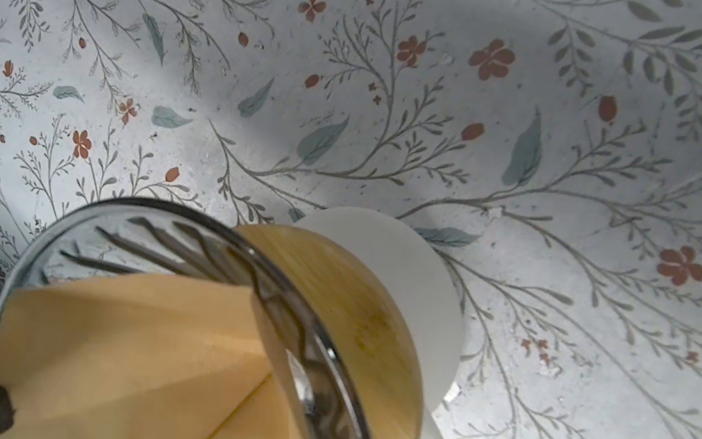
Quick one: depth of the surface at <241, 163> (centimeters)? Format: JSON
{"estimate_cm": 26.0}
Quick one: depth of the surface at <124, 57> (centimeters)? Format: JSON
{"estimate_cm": 28.6}
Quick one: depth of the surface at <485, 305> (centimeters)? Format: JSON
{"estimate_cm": 22.2}
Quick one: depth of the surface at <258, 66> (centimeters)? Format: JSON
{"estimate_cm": 25.8}
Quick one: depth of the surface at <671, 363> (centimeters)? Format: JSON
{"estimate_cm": 20.2}
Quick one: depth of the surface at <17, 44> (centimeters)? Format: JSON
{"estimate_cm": 31.7}
